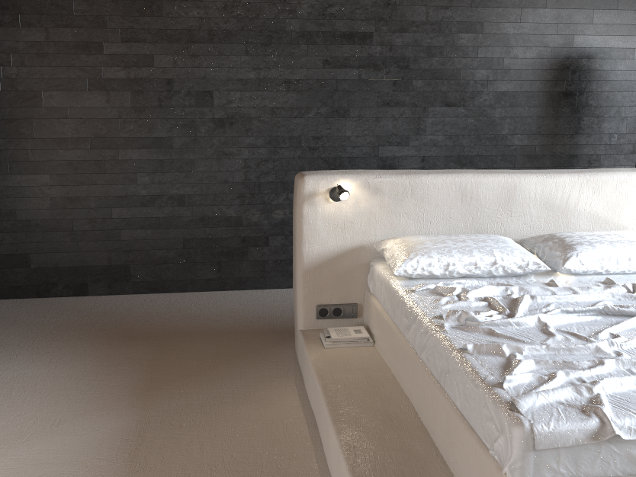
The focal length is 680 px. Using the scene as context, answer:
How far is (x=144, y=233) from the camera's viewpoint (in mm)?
5124

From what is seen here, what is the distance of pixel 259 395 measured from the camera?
360 cm

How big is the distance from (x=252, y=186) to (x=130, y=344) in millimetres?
1585

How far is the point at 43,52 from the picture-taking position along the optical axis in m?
4.70

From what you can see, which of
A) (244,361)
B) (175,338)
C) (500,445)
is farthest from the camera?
(175,338)

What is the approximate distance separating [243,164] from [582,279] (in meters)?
2.61

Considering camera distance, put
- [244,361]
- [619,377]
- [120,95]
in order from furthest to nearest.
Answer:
[120,95] → [244,361] → [619,377]

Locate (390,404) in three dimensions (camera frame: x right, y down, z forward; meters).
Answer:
(0.32, 0.75, 3.09)

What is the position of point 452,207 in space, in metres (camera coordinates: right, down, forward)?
(0.78, -0.18, 3.95)

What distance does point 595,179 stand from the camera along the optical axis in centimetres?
405

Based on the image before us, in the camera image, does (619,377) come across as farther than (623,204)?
No

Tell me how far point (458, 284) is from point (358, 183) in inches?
32.9

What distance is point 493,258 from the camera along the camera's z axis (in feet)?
11.7

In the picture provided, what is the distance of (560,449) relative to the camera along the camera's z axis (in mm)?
2096

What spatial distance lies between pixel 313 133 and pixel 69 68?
6.09 ft

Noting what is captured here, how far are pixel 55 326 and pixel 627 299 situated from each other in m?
3.48

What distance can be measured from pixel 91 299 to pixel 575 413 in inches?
153

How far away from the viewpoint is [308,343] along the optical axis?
3.77 m

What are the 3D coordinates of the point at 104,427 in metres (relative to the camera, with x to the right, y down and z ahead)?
(-1.02, 0.90, 3.24)

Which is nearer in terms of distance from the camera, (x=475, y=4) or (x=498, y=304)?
(x=498, y=304)

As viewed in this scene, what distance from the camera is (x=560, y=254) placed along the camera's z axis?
3.69m

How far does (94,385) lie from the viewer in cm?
366

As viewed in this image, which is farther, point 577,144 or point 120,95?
point 577,144
